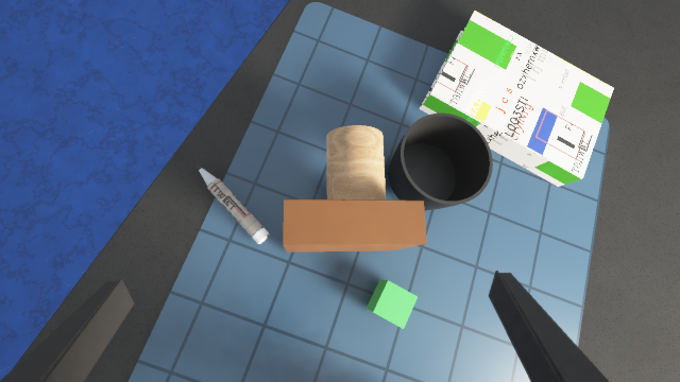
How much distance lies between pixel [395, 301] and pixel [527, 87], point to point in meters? 0.261 metres
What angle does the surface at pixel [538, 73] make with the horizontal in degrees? 0 degrees
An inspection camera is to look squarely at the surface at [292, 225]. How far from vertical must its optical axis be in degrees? 0 degrees
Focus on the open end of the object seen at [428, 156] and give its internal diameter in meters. 0.078 metres
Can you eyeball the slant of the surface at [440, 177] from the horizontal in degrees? 0 degrees
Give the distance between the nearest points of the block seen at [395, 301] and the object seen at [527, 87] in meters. 0.182 metres
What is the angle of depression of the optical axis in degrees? 75 degrees
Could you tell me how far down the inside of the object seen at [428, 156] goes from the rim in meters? 0.055 metres
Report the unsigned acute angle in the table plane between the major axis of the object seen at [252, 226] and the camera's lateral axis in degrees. 46 degrees
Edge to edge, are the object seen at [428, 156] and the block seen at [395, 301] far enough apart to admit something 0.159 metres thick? no
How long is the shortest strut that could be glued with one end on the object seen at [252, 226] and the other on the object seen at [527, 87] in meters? 0.207 metres
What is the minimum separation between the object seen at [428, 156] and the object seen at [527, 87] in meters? 0.027 metres
